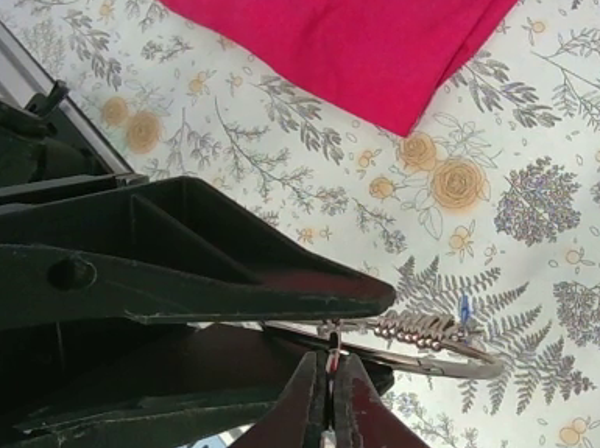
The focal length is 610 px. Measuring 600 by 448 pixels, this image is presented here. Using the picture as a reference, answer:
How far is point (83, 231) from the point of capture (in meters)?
0.163

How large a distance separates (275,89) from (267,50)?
0.031 m

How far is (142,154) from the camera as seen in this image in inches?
22.40

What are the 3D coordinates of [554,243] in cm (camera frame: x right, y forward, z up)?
(17.7, 41.6, -1.4)

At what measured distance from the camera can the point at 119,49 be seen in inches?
23.64

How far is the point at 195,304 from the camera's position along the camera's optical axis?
147 millimetres

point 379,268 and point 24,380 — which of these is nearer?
point 24,380

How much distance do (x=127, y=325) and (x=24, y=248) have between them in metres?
0.058

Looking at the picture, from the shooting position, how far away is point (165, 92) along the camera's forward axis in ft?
1.870

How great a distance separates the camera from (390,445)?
0.083 m

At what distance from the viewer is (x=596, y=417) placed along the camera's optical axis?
1.261ft

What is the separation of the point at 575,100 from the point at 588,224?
0.294 feet

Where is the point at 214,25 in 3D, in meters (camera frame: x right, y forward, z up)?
(-0.073, 0.546, 0.169)

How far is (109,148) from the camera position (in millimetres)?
583

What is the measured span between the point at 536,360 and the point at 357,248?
15.5 centimetres

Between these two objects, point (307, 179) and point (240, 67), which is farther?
point (240, 67)

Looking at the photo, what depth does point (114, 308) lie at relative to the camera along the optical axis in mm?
142

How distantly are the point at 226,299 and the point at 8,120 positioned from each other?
0.386 m

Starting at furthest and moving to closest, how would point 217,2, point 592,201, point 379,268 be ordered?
point 217,2 → point 379,268 → point 592,201

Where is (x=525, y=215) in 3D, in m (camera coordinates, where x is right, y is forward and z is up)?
(0.160, 0.427, 0.006)

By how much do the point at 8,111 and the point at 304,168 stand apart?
0.734ft

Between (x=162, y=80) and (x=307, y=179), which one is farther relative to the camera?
(x=162, y=80)

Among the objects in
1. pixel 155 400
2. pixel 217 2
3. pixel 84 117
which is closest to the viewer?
pixel 155 400
